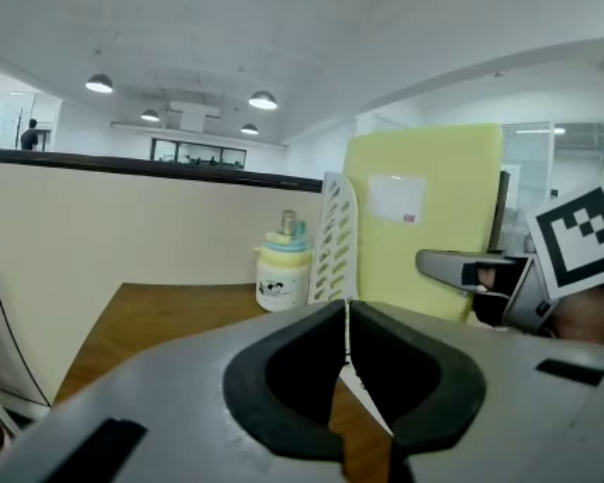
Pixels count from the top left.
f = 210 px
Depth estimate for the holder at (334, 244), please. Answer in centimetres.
It's 31.4 centimetres away.
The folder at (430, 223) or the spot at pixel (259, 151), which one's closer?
The folder at (430, 223), it seems.
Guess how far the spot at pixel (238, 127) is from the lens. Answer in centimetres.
The camera is 522.5 centimetres from the spot at pixel (238, 127).
